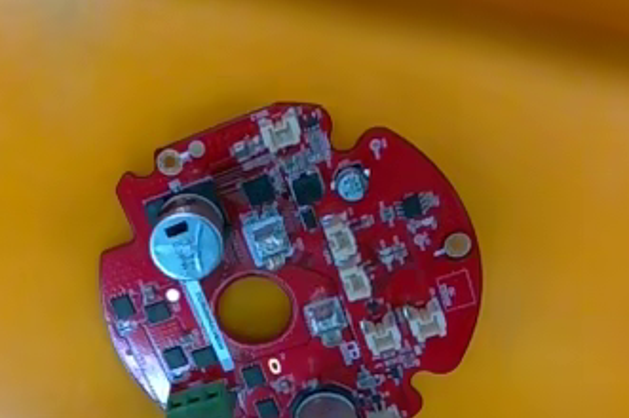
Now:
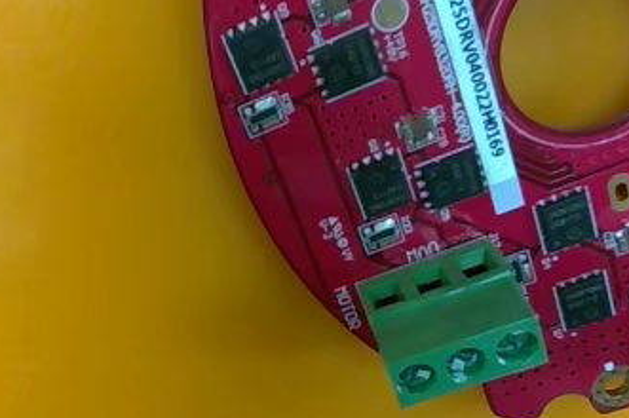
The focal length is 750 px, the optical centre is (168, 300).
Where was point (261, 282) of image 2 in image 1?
[128, 391]
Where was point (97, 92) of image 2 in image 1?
[58, 315]
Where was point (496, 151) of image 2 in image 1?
[220, 347]
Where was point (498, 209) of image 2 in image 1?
[225, 369]
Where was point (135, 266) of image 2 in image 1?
[73, 382]
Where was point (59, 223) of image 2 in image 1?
[41, 363]
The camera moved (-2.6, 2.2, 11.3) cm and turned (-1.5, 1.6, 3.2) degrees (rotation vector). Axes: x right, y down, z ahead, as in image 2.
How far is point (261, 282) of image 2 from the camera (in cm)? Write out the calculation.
In image 1: (128, 391)
Lens distortion: small
With the camera's turn undone = (128, 391) rotated by (1.5, -1.6, -3.2) degrees = (112, 374)
Shift in x = 112 - 261 = -149 px
Pixels from centre = 112 - 168 = -56 px
Depth = (focal length * move right - pixels from centre * move ahead) / shift = (750 * (-2.6) - (-56) * 11.3) / (-149) = (-1950 - (-632.8)) / (-149) = -1317.2 / (-149) = 8.8 cm
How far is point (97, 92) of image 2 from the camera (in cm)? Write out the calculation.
In image 1: (58, 315)
Lens distortion: small
With the camera's turn undone = (58, 315) rotated by (1.5, -1.6, -3.2) degrees = (37, 302)
Shift in y = 302 - 92 = 210 px
Pixels from centre = 302 - 300 = 2 px
Depth = (focal length * move down - pixels from centre * move ahead) / shift = (750 * 2.2 - 2 * 11.3) / 210 = (1650 - 22.6) / 210 = 1627.4 / 210 = 7.7 cm
